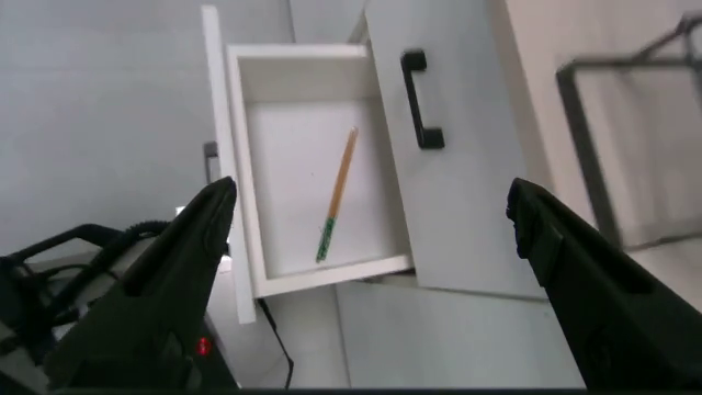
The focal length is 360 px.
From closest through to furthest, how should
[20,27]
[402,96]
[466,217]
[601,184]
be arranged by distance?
[601,184]
[466,217]
[402,96]
[20,27]

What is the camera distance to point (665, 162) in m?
0.212

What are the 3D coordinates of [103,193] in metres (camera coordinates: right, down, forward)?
(-0.577, -0.015, 0.842)

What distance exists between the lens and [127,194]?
85.1 centimetres

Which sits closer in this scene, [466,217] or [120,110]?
[466,217]

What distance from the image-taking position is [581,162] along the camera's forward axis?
20.2 cm

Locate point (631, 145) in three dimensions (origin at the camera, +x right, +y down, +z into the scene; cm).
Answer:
(16.6, -3.2, 20.7)

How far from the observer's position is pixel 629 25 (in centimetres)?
23.3

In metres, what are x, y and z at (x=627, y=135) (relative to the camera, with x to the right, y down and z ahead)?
(0.165, -0.038, 0.208)

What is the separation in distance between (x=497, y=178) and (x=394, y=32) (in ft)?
0.733

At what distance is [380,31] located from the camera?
0.438m

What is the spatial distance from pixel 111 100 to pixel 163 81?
0.131m

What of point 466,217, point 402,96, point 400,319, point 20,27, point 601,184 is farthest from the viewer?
point 20,27

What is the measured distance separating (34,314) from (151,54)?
641 mm

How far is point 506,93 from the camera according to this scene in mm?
252

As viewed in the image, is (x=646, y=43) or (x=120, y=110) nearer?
(x=646, y=43)

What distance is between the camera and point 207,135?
0.906 metres

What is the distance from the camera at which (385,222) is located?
59.0 cm

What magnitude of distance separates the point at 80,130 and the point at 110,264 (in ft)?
1.368

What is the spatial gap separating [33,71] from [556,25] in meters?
1.100

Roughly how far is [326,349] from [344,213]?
0.482m

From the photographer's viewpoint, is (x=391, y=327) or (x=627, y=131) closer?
(x=627, y=131)

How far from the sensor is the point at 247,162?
0.438 m
